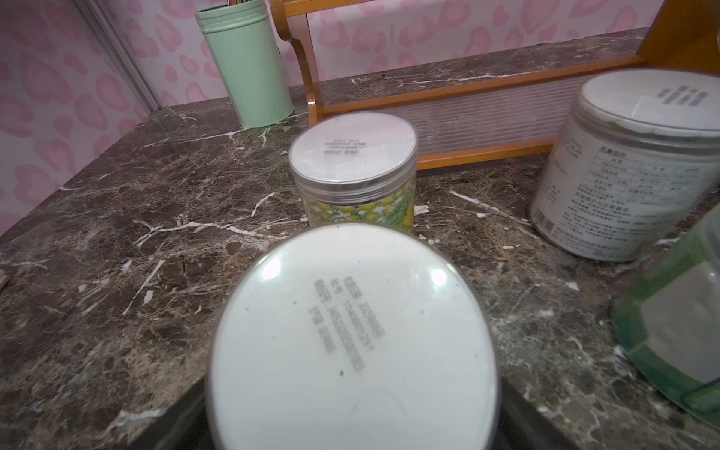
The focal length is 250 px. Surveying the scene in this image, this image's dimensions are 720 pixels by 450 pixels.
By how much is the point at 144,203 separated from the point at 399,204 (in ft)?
1.16

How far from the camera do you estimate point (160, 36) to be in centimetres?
55.0

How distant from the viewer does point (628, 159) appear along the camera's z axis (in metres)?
0.14

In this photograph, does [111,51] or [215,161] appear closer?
[215,161]

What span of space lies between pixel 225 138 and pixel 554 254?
47.1cm

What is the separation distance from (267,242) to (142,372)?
12.8cm

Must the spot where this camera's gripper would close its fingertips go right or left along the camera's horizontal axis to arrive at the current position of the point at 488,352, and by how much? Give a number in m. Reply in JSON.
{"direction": "right", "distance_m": 0.034}

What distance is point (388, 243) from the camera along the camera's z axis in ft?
0.26

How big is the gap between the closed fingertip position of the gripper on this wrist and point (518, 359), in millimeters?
123

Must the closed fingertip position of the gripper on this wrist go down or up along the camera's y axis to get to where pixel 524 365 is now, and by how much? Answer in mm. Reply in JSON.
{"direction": "down", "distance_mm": 30}

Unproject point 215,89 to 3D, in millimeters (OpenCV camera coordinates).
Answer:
(-336, -311, 619)

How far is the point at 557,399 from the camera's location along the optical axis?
5.53 inches

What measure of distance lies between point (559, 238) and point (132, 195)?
0.50 metres

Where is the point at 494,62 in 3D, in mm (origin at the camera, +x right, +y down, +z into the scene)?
(278, -295, 490)

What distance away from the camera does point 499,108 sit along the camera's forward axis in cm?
35.0

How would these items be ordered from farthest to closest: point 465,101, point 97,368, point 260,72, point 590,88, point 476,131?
point 260,72 → point 465,101 → point 476,131 → point 97,368 → point 590,88

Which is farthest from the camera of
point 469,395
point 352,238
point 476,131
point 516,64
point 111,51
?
point 111,51

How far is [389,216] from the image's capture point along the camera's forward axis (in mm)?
151

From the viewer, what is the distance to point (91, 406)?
0.567 feet

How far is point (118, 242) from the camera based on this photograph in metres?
0.29

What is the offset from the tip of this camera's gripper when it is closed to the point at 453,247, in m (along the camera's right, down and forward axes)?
(0.088, -0.031, 0.122)

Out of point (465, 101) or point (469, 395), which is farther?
point (465, 101)

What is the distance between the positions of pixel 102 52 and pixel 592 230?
0.85 meters

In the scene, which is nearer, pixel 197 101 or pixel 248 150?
pixel 248 150

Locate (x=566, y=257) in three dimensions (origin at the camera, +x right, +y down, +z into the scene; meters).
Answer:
(0.168, 0.024, 0.197)

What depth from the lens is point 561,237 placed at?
197 millimetres

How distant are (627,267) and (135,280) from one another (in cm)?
41.9
